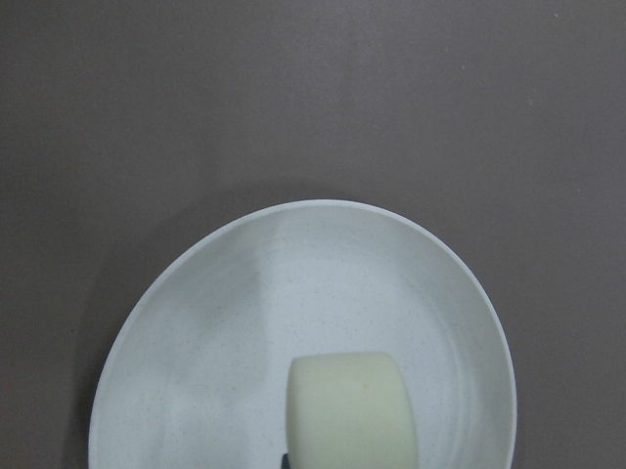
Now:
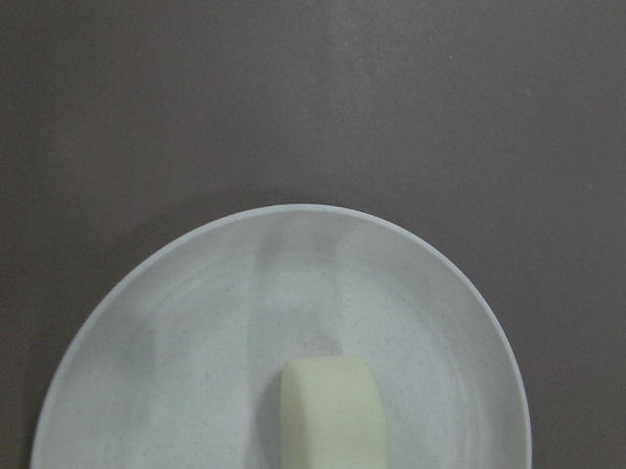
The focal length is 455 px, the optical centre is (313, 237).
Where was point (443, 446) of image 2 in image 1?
[438, 416]
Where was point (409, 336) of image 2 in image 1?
[414, 319]
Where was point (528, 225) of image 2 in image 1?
[525, 223]
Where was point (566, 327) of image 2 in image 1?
[552, 317]
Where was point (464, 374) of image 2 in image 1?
[460, 355]
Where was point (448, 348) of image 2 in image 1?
[448, 331]
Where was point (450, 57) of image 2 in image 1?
[465, 63]
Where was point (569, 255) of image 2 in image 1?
[560, 252]
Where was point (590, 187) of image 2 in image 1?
[583, 190]
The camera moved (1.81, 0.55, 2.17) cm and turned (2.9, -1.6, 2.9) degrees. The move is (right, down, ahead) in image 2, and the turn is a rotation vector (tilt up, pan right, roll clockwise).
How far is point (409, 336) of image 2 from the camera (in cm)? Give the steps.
Same point in image 1: (414, 319)
Lens distortion: small
Corrected for the turn = (414, 319) rotated by (-2.9, 1.6, -2.9) degrees = (433, 338)
Shift in x = 433 − 409 = 24 px
Pixels from centre = 433 − 313 = 120 px
Depth = (focal length × move right − pixels from centre × move ahead) / shift = (455 × 1.81 − 120 × 2.17) / 24 = (823.55 − 260.4) / 24 = 563.15 / 24 = 23.5 cm
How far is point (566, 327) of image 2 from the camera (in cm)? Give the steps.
Same point in image 1: (552, 317)
Lens distortion: small
Corrected for the turn = (552, 317) rotated by (-2.9, 1.6, -2.9) degrees = (575, 330)
Shift in x = 575 − 566 = 9 px, too small to triangulate
Estimated depth ≈ 26.0 cm
